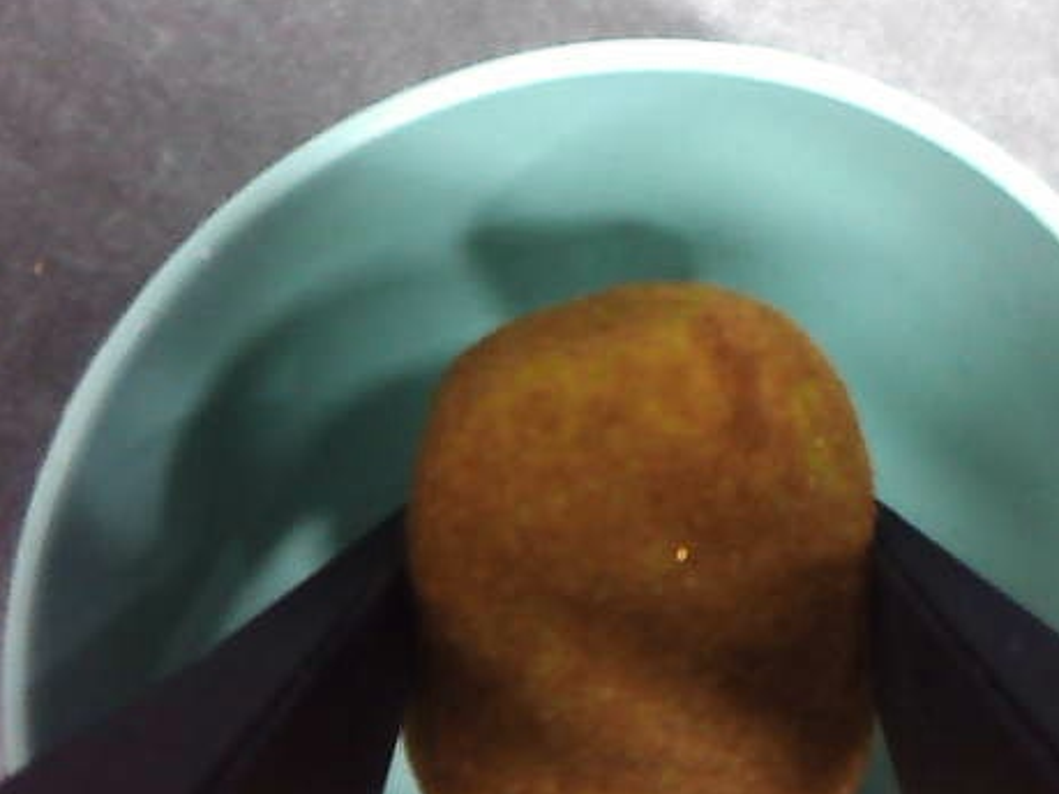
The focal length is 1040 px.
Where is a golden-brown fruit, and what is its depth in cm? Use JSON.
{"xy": [642, 511], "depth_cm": 9.9}
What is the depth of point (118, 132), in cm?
14.7
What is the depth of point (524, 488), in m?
0.10
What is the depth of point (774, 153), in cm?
12.1
